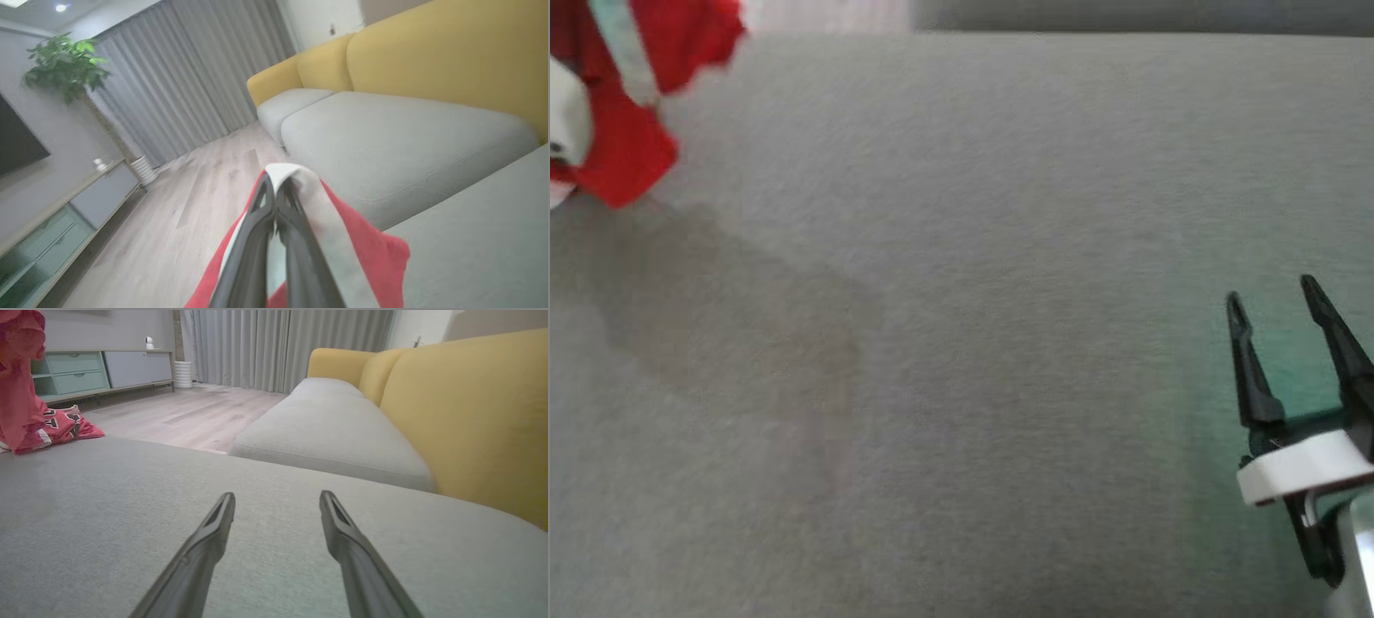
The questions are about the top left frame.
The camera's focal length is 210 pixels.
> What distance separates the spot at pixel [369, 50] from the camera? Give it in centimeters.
117.1cm.
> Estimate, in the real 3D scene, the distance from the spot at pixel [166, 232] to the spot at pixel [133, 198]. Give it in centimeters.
155.4cm.
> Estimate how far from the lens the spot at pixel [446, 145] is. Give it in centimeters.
56.0cm.
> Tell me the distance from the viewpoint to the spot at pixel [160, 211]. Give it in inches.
75.2in.
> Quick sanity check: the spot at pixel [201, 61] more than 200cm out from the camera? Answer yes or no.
Yes.
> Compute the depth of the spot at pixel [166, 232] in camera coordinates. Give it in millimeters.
1545mm.
